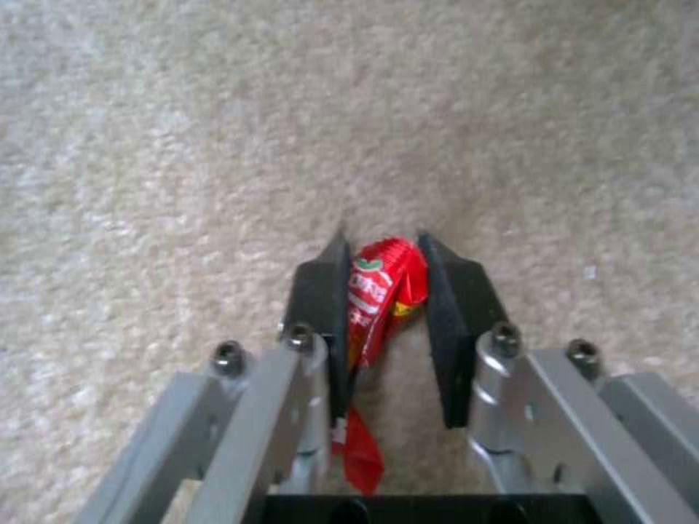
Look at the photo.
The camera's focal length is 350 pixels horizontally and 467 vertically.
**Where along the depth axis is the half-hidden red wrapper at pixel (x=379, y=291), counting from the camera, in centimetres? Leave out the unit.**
10.8

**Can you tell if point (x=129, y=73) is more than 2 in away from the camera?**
yes

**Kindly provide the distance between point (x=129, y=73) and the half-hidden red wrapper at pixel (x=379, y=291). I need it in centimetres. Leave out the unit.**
12.3

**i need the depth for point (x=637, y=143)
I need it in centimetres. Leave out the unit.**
12.7

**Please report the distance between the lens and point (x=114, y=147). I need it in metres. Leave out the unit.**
0.139

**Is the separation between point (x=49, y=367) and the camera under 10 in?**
yes

